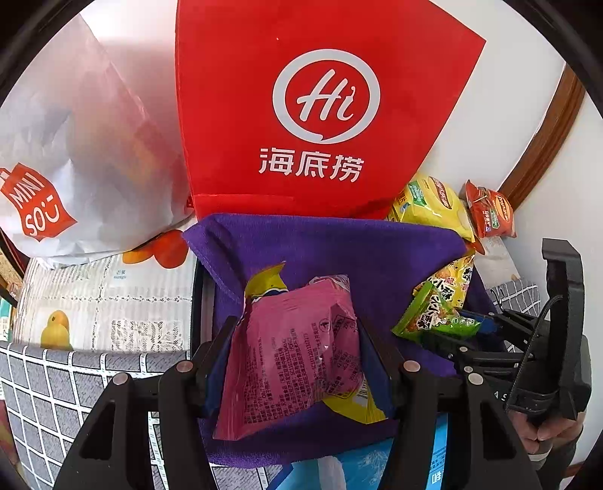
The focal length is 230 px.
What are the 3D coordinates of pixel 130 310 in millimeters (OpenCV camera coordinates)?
(-159, 46, 176)

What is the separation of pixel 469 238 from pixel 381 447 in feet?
1.158

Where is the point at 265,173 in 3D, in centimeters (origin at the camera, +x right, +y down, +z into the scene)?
(-2.8, -7.9, 19.8)

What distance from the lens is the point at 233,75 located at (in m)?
0.116

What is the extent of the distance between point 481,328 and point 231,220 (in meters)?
0.267

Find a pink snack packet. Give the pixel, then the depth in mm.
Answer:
(298, 346), 91 mm

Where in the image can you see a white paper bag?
(86, 158)

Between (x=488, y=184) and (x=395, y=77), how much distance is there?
0.475m

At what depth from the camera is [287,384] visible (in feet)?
0.276

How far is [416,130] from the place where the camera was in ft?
0.539

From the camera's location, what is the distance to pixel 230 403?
3.19 inches

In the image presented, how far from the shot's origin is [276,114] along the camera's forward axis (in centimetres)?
15.0

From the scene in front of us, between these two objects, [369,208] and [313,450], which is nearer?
[313,450]

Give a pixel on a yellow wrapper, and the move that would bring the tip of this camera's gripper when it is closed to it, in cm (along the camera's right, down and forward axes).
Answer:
(350, 407), offset (2.8, 4.1, -3.0)

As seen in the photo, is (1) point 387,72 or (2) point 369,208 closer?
(1) point 387,72

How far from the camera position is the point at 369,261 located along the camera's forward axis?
251 millimetres

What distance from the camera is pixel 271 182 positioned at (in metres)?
0.206

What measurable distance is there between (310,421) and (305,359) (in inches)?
4.24

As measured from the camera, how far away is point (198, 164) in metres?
0.176

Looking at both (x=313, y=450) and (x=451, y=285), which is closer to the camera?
(x=313, y=450)
